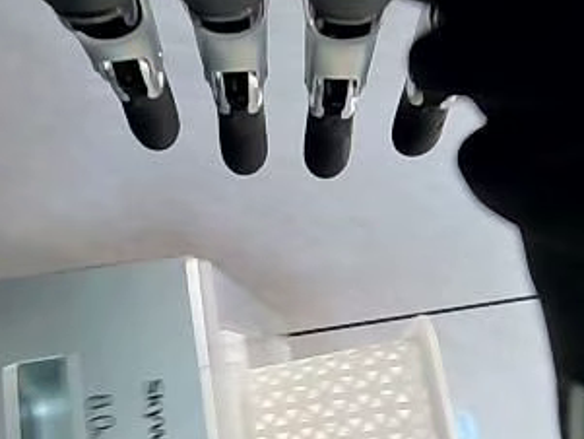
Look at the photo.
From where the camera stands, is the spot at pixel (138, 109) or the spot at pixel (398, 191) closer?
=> the spot at pixel (138, 109)
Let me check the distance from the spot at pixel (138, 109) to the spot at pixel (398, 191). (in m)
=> about 0.687 m
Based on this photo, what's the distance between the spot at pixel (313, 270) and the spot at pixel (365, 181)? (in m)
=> about 0.144 m
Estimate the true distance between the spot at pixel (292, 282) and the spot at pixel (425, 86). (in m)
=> about 0.765 m
